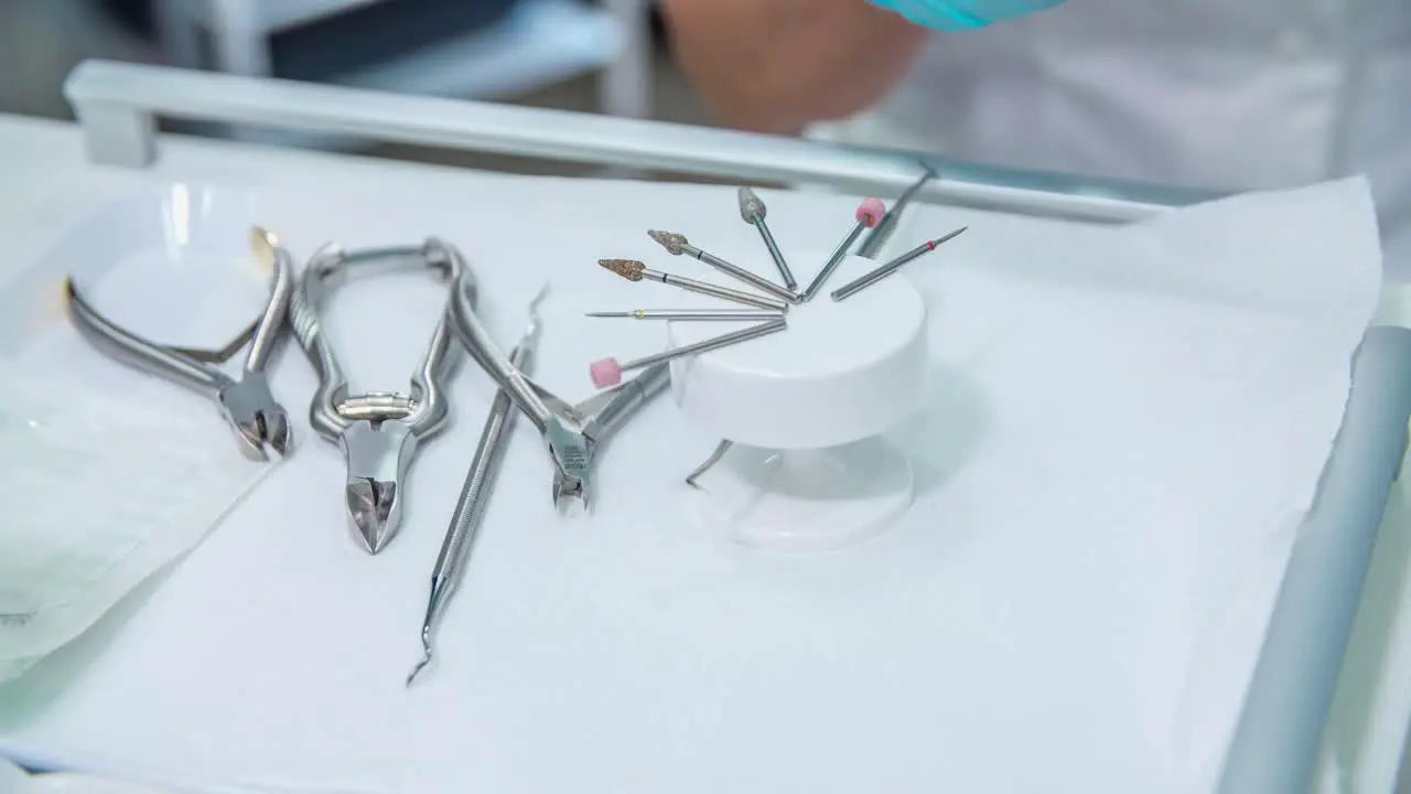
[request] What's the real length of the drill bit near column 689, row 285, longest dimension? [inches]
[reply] approximately 1.8 inches
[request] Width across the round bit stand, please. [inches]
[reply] approximately 2.5 inches
